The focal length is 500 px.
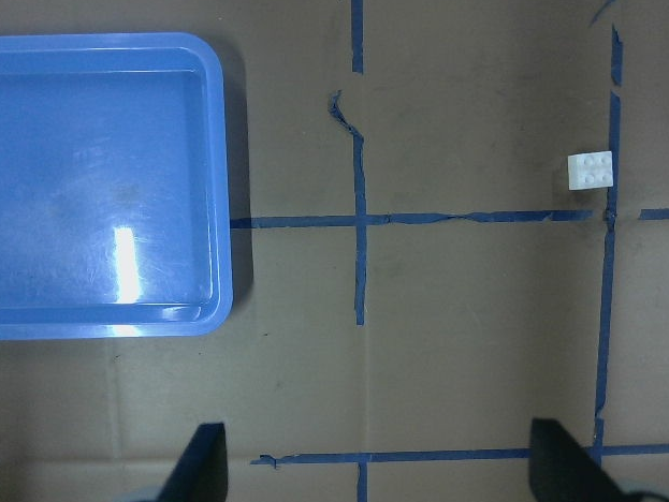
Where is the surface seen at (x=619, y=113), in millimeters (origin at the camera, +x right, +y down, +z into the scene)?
(264, -128, 461)

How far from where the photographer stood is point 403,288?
48.2 cm

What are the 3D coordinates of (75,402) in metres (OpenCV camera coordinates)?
(-0.258, 0.152, 0.499)

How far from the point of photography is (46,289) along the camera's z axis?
48.2 centimetres

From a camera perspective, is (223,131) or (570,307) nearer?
(223,131)

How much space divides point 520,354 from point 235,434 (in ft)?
0.967

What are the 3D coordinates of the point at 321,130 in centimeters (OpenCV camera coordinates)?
(-1.2, -11.2, 46.3)

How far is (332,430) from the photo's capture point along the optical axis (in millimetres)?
502

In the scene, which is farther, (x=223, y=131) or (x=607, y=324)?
(x=607, y=324)

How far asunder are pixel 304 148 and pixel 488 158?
17.2cm

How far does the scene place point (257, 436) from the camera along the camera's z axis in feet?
1.650

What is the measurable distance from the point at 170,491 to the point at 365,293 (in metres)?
0.378

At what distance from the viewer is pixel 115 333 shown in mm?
458

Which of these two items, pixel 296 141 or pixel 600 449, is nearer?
pixel 296 141

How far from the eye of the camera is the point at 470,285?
48.2 centimetres

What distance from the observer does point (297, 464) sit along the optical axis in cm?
50.7

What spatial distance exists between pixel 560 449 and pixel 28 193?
49.9 centimetres

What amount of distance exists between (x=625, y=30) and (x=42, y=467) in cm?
70.6

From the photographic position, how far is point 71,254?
478 mm

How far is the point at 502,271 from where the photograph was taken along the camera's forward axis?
0.480 meters

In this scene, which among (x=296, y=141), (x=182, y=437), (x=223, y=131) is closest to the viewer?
(x=223, y=131)

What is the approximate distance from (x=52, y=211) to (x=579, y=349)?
526 mm

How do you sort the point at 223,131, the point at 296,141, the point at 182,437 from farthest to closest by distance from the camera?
the point at 182,437 > the point at 296,141 > the point at 223,131
